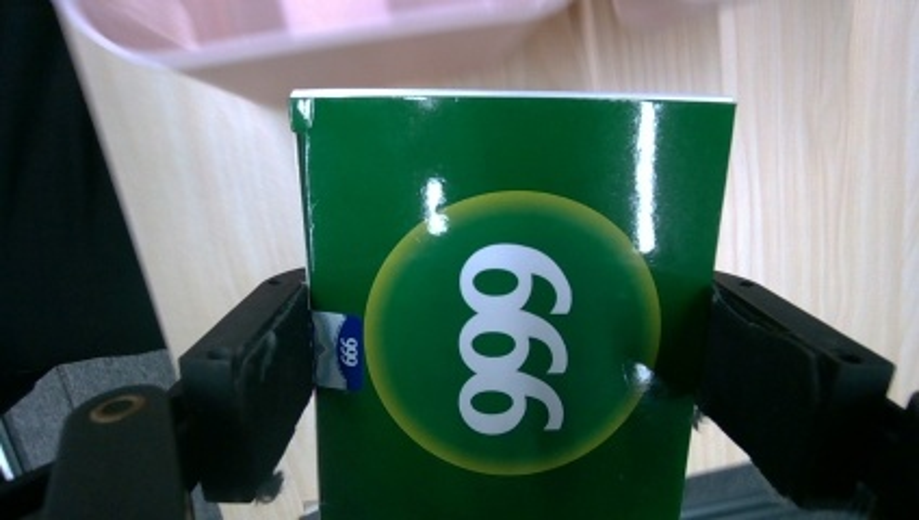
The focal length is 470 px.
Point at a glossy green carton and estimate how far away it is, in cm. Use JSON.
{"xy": [512, 211], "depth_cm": 8.1}
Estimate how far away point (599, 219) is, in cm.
8.2
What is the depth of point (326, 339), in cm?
8.8
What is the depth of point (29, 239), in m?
0.333
